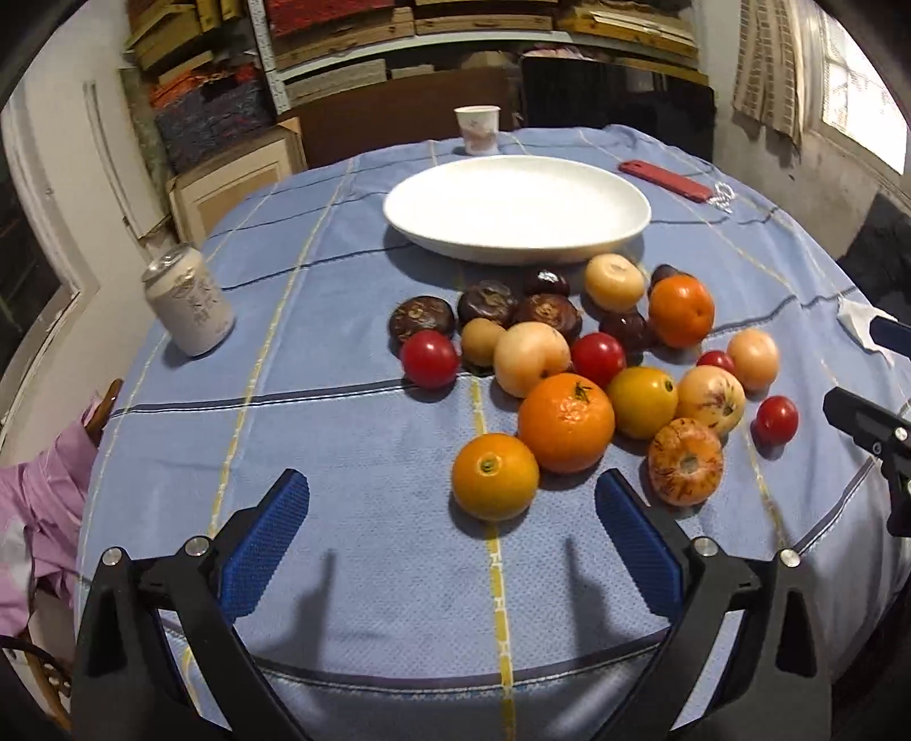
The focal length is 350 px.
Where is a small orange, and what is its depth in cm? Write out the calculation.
Location: (494, 476)
Opposite edges: (452, 463), (536, 491)
Span in the image = sqrt((536 - 452)**2 + (491 - 463)**2) = 89 px
Physical span ~ 3.6 cm
Distance = focal length * physical span / span in the image = 350 * 3.6 / 89 = 14.2 cm
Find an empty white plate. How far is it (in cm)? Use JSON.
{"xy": [517, 208], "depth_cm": 33.1}
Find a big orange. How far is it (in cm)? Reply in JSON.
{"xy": [565, 423], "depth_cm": 14.2}
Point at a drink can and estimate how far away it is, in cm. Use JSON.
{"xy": [189, 308], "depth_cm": 22.4}
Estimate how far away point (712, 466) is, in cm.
11.8
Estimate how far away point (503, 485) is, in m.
0.13
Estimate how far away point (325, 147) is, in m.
1.07
